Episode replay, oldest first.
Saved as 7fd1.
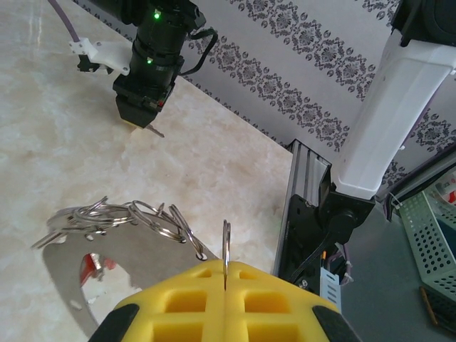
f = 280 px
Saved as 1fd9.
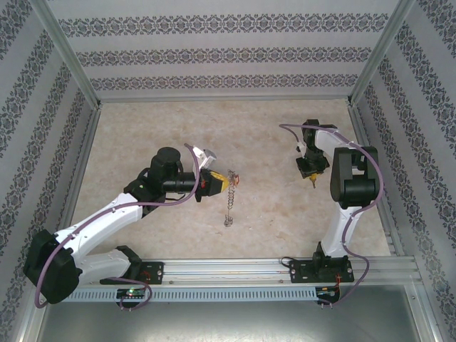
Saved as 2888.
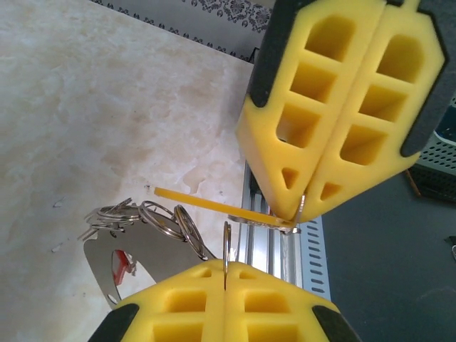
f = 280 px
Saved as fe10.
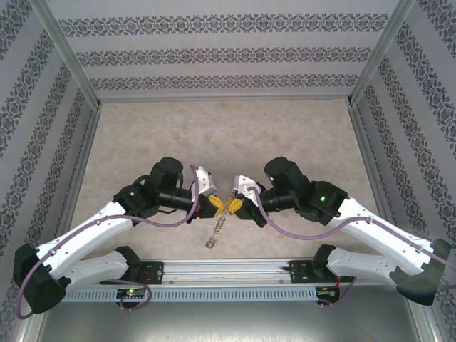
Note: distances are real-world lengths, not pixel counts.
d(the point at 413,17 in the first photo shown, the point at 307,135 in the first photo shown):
466 millimetres
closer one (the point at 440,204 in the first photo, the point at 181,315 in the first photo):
the point at 181,315 in the first photo
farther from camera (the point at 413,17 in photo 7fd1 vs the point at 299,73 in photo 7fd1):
the point at 299,73 in photo 7fd1
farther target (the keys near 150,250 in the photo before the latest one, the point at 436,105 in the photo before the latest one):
the keys near 150,250 in the photo before the latest one
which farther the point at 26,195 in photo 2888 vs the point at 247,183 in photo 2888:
the point at 247,183 in photo 2888
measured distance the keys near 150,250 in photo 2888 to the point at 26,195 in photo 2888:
261 millimetres
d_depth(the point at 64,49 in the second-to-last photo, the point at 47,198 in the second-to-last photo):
144 millimetres
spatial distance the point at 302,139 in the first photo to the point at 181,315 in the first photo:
701 millimetres
